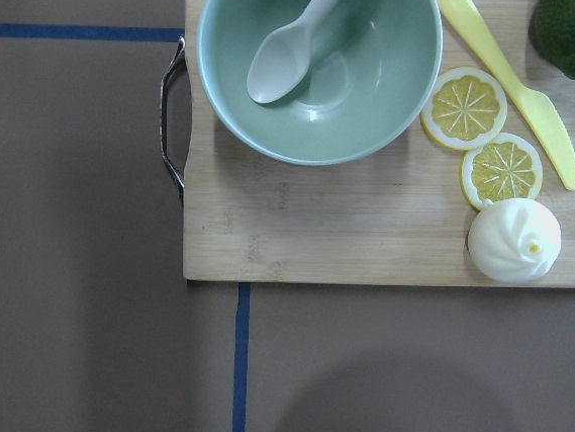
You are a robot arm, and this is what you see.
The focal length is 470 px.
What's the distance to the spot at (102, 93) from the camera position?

33.8 cm or so.

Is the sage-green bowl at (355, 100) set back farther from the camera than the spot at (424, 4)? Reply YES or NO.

YES

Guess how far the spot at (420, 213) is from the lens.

I'd estimate 34.0 cm.

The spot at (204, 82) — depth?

26.3 cm, roughly.

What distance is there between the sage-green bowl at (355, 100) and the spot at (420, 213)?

Somewhere around 9.6 cm.

